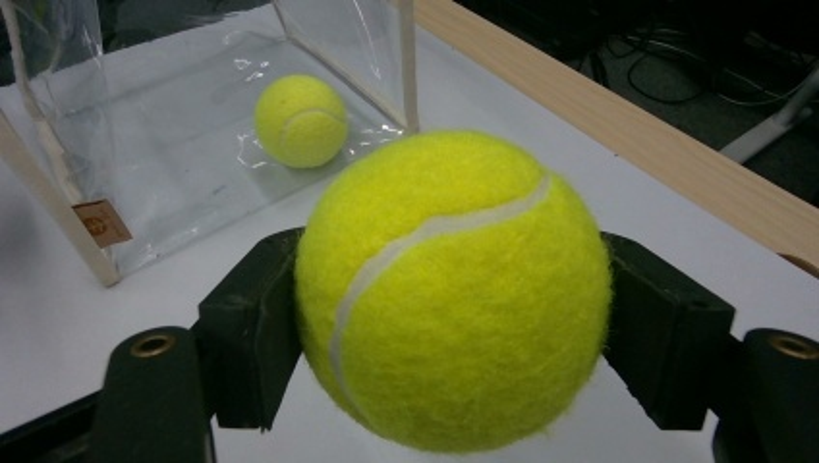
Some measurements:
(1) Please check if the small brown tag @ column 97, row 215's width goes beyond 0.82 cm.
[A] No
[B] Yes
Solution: B
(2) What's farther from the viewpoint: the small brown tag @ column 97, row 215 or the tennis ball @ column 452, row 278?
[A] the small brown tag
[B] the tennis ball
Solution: A
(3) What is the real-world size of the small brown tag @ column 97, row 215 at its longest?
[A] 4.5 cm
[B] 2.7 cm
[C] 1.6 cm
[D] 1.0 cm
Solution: B
